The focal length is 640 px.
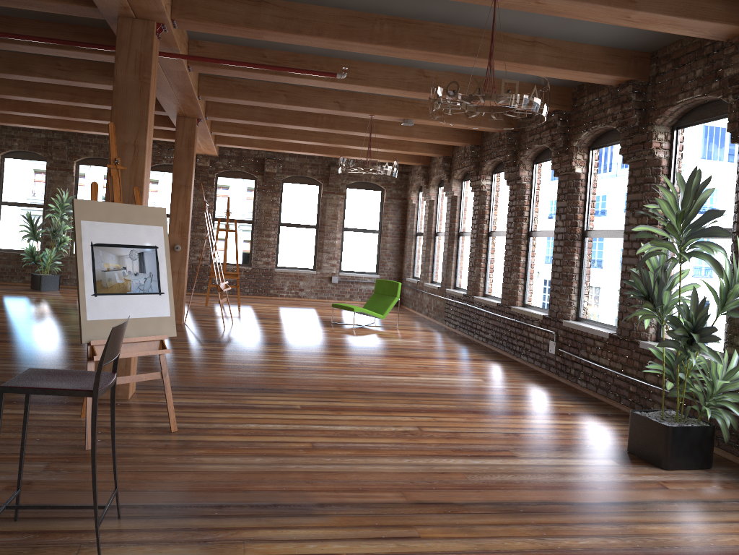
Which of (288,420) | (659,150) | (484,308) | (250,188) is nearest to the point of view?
(288,420)

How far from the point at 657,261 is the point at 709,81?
159 cm

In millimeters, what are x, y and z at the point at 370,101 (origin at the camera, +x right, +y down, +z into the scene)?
(14, -1944, 8500)

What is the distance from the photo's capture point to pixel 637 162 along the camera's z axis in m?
6.18

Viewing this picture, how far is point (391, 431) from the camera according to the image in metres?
4.86

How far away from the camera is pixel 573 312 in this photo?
739 centimetres

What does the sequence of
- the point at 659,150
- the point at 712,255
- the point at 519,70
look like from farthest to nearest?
1. the point at 659,150
2. the point at 712,255
3. the point at 519,70

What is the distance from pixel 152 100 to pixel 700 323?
4.50 m

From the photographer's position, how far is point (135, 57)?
5.15 metres

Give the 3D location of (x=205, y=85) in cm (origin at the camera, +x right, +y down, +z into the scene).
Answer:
(-208, -205, 809)

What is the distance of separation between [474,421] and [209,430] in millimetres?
2148

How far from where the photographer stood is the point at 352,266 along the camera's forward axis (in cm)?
1506

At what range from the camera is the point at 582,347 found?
22.8 ft

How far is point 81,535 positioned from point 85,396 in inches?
28.4

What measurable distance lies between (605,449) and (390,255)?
34.3 feet

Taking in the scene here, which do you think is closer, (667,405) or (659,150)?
(667,405)

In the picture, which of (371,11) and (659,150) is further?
(659,150)

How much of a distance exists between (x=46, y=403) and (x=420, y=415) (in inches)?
116

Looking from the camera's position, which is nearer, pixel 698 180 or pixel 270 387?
pixel 698 180

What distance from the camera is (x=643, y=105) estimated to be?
6029mm

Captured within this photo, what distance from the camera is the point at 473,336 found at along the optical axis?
33.3ft

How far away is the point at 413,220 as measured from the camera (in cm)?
1464

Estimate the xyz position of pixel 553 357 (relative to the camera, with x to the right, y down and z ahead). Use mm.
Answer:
(2175, 1289, 7540)
